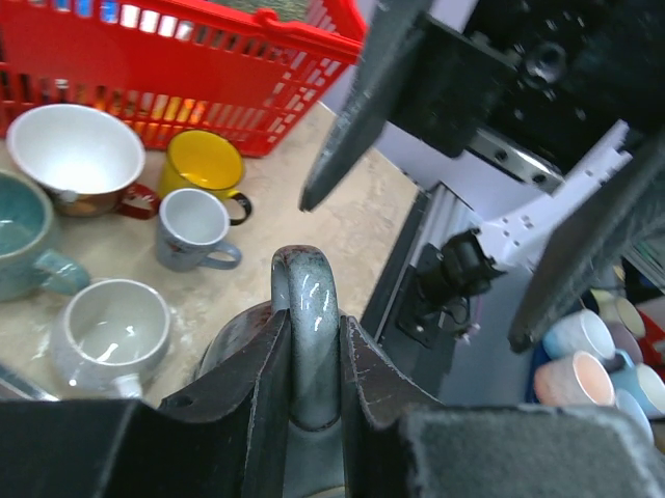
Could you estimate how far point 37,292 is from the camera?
15.2 inches
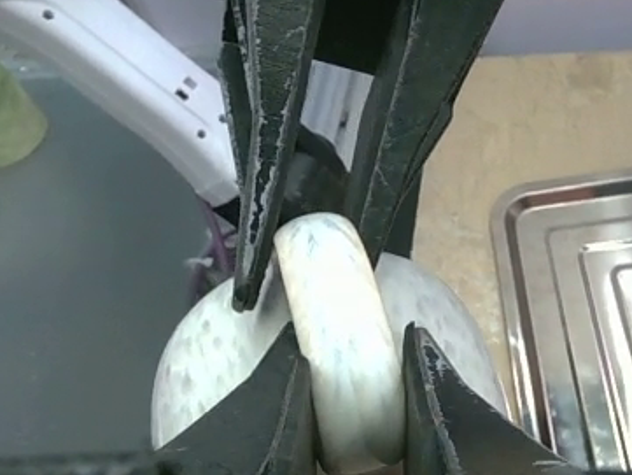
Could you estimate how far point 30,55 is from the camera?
17.2 inches
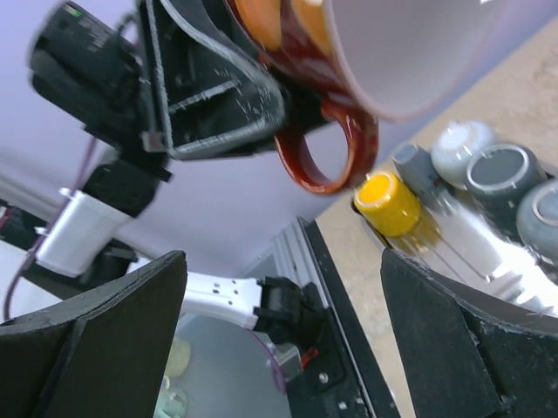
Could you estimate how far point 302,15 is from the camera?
3.3 inches
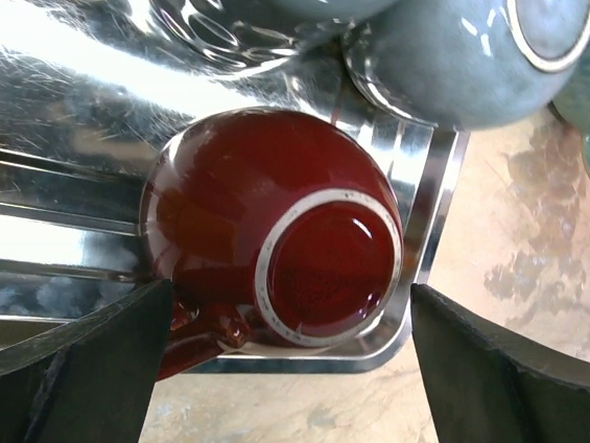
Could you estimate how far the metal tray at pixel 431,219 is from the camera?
9.7 inches
